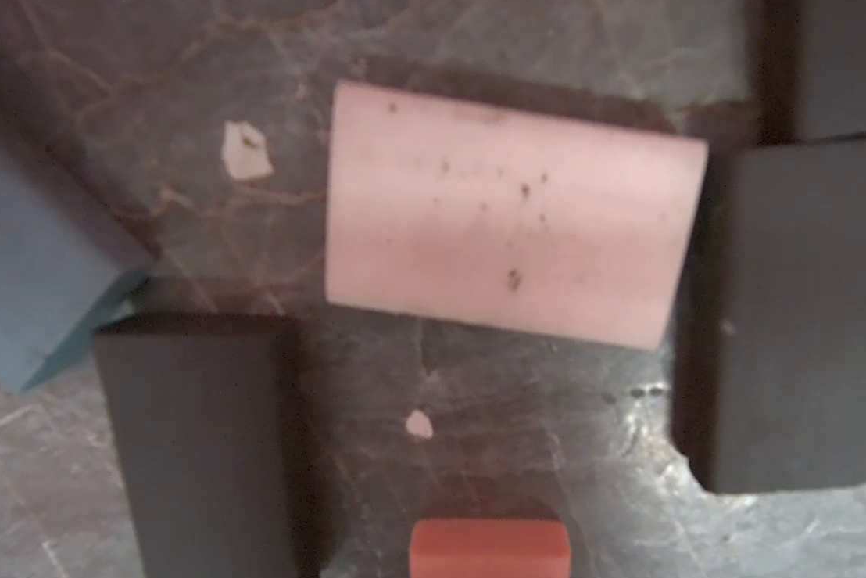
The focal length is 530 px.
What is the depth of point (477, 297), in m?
0.067
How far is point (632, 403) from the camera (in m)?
0.082
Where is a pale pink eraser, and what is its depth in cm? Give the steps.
Location: (507, 219)
Edges: (328, 190), (685, 249)
Size in pixels = sqrt((685 - 328)^2 + (249 - 190)^2) = 362 px
Real size: about 4.4 cm
Depth = focal length * real size / size in pixels = 530 * 4.4 / 362 = 6.4 cm
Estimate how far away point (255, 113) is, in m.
0.070
